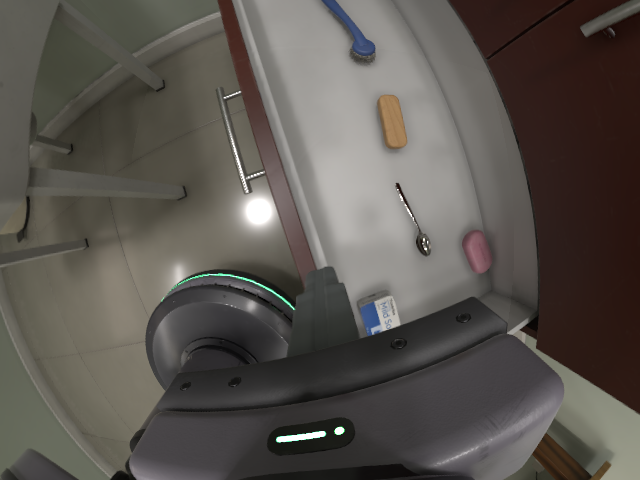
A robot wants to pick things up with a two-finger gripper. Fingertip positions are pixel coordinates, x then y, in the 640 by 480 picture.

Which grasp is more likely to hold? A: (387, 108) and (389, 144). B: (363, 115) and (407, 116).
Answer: B

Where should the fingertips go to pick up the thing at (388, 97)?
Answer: [[369, 126], [406, 125]]

